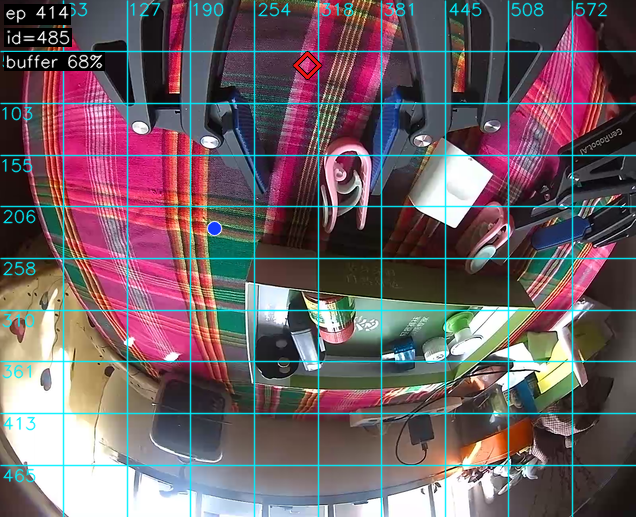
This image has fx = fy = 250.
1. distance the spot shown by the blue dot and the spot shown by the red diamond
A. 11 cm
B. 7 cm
A. 11 cm
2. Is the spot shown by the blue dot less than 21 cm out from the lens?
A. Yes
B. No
A. Yes
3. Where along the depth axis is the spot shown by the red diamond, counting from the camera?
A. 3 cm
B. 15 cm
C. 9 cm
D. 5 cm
C. 9 cm
